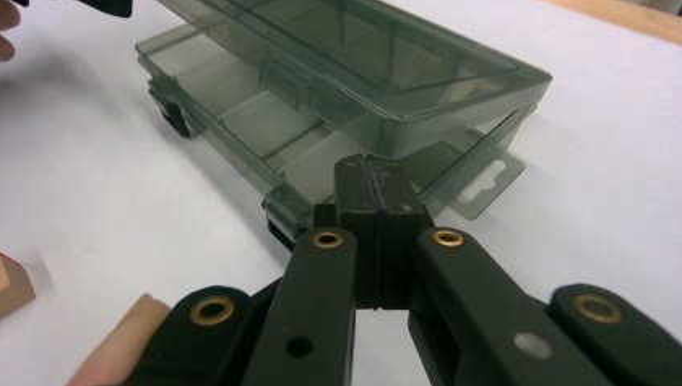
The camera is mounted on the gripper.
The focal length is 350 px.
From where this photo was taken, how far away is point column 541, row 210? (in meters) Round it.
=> 0.18 m
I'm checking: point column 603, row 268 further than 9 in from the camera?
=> nope
